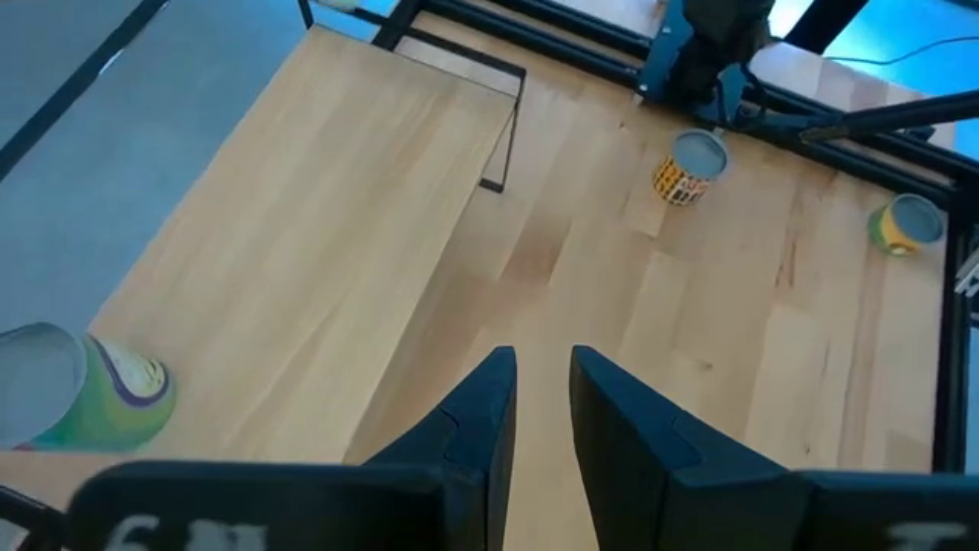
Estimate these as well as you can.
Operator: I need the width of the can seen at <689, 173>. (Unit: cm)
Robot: Probably around 5.6 centimeters.
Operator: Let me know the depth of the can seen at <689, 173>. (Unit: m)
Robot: The can seen at <689, 173> sits about 0.528 meters away.
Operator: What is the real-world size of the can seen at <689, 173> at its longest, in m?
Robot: I make the can seen at <689, 173> about 0.085 meters.
